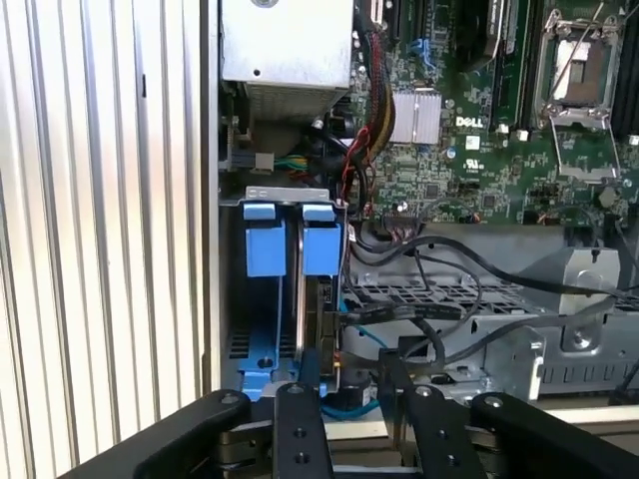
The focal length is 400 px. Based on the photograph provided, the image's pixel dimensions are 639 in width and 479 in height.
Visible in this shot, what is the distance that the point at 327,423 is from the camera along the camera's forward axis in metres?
0.22

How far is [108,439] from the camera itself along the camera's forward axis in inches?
14.33

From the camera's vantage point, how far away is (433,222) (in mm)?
371

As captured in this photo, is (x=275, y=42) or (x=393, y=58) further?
(x=393, y=58)

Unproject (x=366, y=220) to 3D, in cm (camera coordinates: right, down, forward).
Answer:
(4.4, -2.3, 36.3)

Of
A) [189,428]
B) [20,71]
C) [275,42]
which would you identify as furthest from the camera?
[20,71]

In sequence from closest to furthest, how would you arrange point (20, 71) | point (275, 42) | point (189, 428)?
point (189, 428)
point (275, 42)
point (20, 71)

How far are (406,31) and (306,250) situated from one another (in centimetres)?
23.6

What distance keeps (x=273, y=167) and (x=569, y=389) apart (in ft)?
0.99

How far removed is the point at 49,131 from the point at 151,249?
123 millimetres

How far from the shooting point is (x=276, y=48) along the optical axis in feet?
0.61

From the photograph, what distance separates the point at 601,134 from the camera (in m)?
0.38

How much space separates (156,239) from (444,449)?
31.8 centimetres

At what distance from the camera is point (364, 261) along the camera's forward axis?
37.5 centimetres

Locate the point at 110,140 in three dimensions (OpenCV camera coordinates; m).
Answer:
(-0.173, -0.087, 0.326)

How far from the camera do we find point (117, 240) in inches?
13.37

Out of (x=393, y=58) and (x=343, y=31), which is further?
(x=393, y=58)

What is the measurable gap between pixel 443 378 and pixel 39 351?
13.45 inches

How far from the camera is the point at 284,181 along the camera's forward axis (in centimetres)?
28.7

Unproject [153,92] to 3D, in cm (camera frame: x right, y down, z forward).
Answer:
(-13.7, -12.7, 32.6)

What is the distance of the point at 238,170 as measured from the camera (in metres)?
0.22

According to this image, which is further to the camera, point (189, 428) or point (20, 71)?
point (20, 71)

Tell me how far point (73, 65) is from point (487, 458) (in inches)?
14.82
